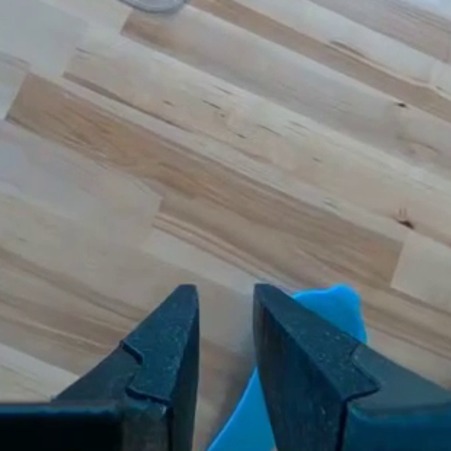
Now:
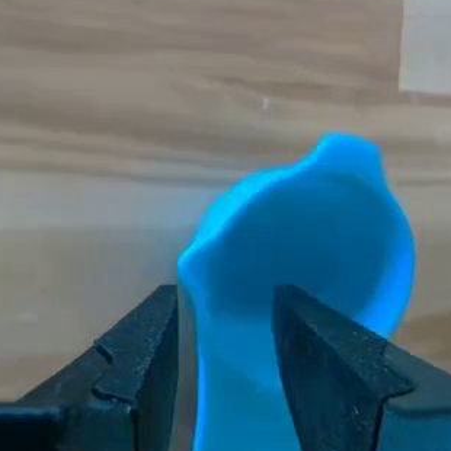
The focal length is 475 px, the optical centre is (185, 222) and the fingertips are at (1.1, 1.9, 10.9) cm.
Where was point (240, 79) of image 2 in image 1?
[314, 254]
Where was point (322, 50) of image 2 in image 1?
[355, 255]
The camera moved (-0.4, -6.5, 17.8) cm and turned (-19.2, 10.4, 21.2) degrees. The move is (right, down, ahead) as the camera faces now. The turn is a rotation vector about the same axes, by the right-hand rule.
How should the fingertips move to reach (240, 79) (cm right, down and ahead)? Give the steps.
In image 1: (314, 254)
Lens distortion: small
With the camera's turn undone = (314, 254) rotated by (19.2, -10.4, -21.2) degrees = (203, 62)
Parallax in x = 203 − 240 = -37 px
Pixels from centre = 203 − 185 = 18 px
Depth = (focal length × move right − pixels from centre × move ahead) ÷ parallax = (475 × (-0.4) − 18 × 17.8) ÷ (-37) = (-190 − 320.4) ÷ (-37) = -510.4 ÷ (-37) = 13.8 cm
Right of the camera = (x − centre x) × depth ÷ focal length = (240 − 185) × 13.8 ÷ 475 = 1.6 cm
Down from the camera = (y − centre y) × depth ÷ focal length = (79 − 222) × 13.8 ÷ 475 = -4.2 cm
From the fingertips = (right, down, depth) − fingertips = (1.6, -4.2, 13.8) − (1.1, 1.9, 10.9) = (0.5, -6.1, 2.9) cm
Is that point where the fingertips would close? no
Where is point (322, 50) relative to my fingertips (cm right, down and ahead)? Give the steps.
In image 1: (355, 255)
Lens distortion: small
With the camera's turn undone = (355, 255) rotated by (19.2, -10.4, -21.2) degrees = (241, 49)
Parallax in x = 241 − 322 = -81 px
Pixels from centre = 241 − 185 = 56 px
Depth = (focal length × move right − pixels from centre × move ahead) ÷ parallax = (475 × (-0.4) − 56 × 17.8) ÷ (-81) = (-190 − 996.8) ÷ (-81) = -1186.8 ÷ (-81) = 14.7 cm
Right of the camera = (x − centre x) × depth ÷ focal length = (322 − 185) × 14.7 ÷ 475 = 4.2 cm
Down from the camera = (y − centre y) × depth ÷ focal length = (50 − 222) × 14.7 ÷ 475 = -5.3 cm
From the fingertips = (right, down, depth) − fingertips = (4.2, -5.3, 14.7) − (1.1, 1.9, 10.9) = (3.1, -7.2, 3.8) cm
Is that point where the fingertips would close? no
